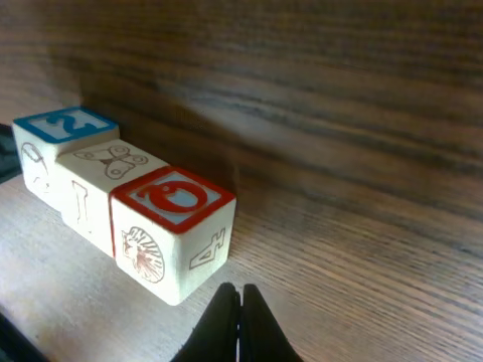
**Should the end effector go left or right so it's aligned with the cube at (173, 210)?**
left

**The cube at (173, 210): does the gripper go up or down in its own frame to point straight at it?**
up

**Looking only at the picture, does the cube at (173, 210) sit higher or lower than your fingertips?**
higher

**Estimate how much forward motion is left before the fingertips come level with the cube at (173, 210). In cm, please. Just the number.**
1.4

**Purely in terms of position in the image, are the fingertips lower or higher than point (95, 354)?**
higher

